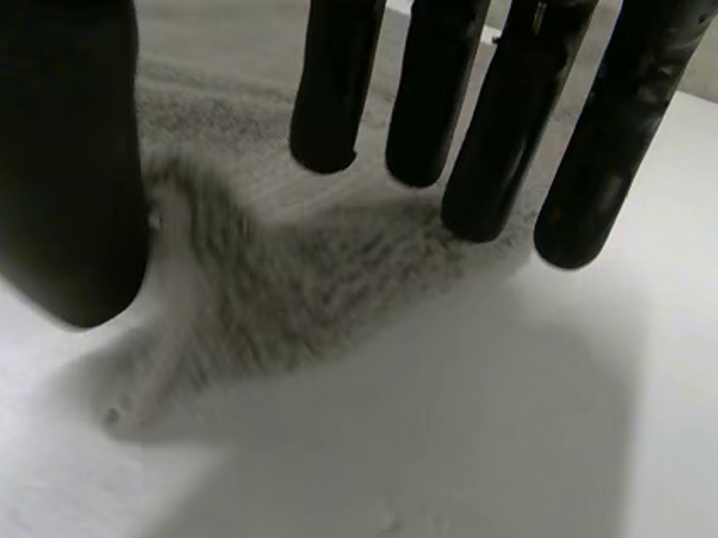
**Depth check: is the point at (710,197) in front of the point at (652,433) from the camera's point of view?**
no

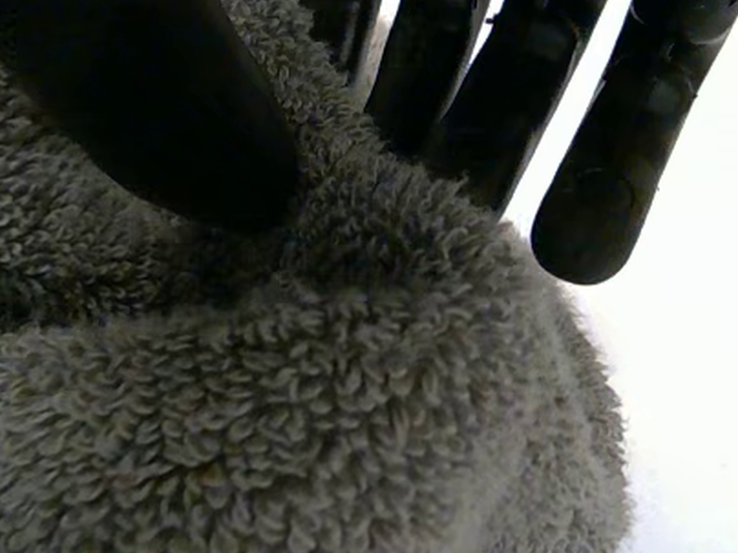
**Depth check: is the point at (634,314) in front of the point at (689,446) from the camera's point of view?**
no

